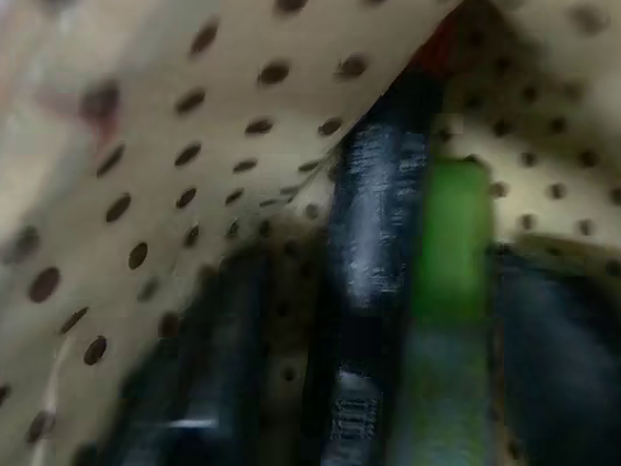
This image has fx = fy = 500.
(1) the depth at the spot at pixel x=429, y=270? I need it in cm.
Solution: 9.3 centimeters
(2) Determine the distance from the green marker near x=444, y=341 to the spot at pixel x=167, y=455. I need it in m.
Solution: 0.053 meters
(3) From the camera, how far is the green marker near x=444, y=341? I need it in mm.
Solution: 93 millimeters
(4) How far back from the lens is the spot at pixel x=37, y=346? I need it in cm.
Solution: 6.8 centimeters
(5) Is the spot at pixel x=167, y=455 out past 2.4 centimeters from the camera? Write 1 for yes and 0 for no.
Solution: 1
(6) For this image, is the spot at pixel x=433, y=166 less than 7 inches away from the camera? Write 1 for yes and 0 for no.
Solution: 1
